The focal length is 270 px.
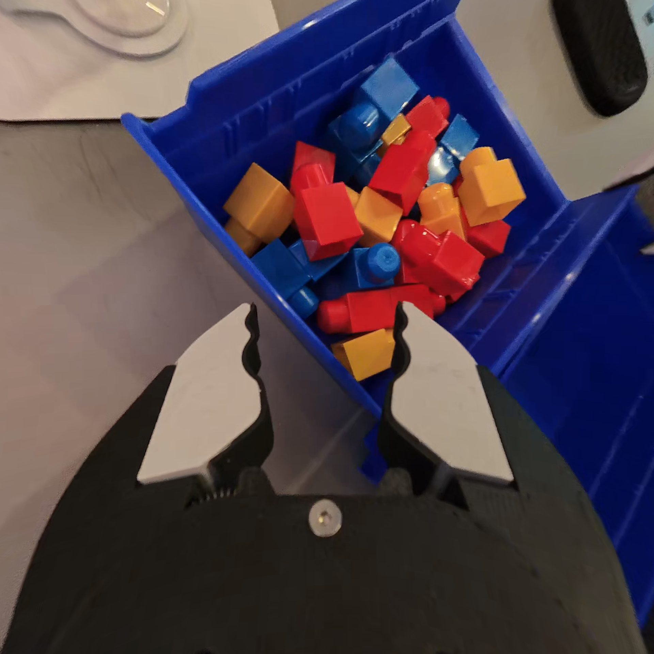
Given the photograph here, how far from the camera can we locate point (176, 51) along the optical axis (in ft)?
0.69

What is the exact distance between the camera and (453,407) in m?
0.07

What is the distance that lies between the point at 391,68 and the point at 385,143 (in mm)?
47

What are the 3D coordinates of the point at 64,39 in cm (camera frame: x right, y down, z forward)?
(-17.9, -19.6, 18.7)

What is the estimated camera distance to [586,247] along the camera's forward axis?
19.3cm

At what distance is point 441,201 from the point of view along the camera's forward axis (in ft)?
0.73

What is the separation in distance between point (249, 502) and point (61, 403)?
20.7 centimetres

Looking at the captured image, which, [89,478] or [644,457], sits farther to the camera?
[644,457]

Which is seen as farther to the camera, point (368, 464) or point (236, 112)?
point (368, 464)

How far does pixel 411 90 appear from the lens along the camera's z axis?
0.650ft

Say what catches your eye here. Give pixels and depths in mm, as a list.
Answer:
- red block [368,313]: 215 mm
- yellow block [366,353]: 213 mm
- table [88,246]: 189 mm
- full bin [246,103]: 146 mm

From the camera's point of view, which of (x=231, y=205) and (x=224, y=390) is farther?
(x=231, y=205)

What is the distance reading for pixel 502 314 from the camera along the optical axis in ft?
0.64

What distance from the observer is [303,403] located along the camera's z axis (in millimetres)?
231

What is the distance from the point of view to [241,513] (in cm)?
4.9

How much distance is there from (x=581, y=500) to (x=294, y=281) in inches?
6.93

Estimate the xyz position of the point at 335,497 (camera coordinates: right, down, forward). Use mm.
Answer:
(2, 32, 52)

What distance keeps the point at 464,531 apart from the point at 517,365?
31.9 centimetres
